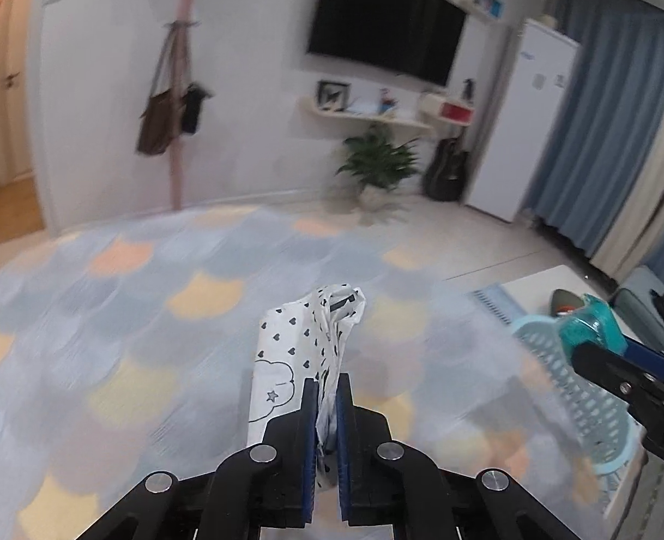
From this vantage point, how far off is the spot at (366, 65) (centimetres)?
158.8
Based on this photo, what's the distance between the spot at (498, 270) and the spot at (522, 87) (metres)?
1.388
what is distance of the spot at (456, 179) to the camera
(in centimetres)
246.0
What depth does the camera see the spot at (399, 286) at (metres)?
0.285
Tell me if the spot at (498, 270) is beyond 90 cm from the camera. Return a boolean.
True
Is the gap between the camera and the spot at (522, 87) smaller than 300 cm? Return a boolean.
True
